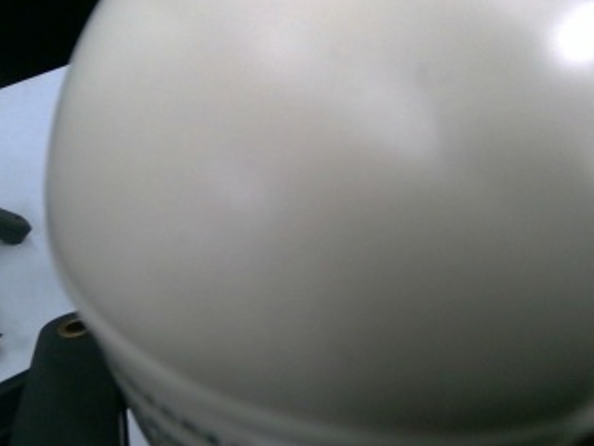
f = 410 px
Query: Which has more distance from the camera: the point at <42, 231> or the point at <31, 141>?
Result: The point at <31, 141>.
Query: is the point at <21, 119> more distant from the lens than the point at <35, 275>
Result: Yes.
Query: Can you tell if the point at <39, 153> is more than 80 cm away from the camera?
Result: No.
Query: What's the length of the vector from the point at <35, 275> to the point at <21, 119>, in centimetres?
Result: 18.5 cm.
Query: Is the point at <42, 216> less than 16 cm away from where the picture was taken?
Result: No.
